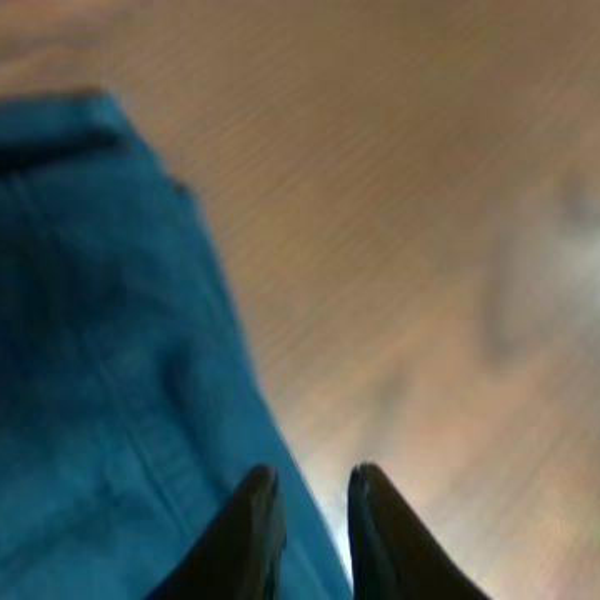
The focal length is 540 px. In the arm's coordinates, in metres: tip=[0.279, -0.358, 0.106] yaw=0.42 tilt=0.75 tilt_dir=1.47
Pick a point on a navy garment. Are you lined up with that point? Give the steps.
Navy garment: pixel (30, 430)
Spot straight below the gripper: (184, 442)
Gap right in the image ≈ -0.051 m
Gap up in the image ≈ 0.004 m
Image right, in the arm's axes = (cos(yaw), sin(yaw)) = (cos(0.42), sin(0.42)) = (0.913, 0.408)
Image up, in the arm's axes = (-sin(yaw), cos(yaw)) = (-0.408, 0.913)
Move = gap right * image right + gap up * image up = -0.051 * (0.913, 0.408) + 0.004 * (-0.408, 0.913) = (-0.048, -0.017) m
Goal = tip + move = (0.279, -0.358) + (-0.048, -0.017) = (0.231, -0.375) m
Length of the move = sqrt((-0.048)^2 + (-0.017)^2) = 0.051 m
Lined up (within 0.02 m)? 0.051 >= 0.02, so no
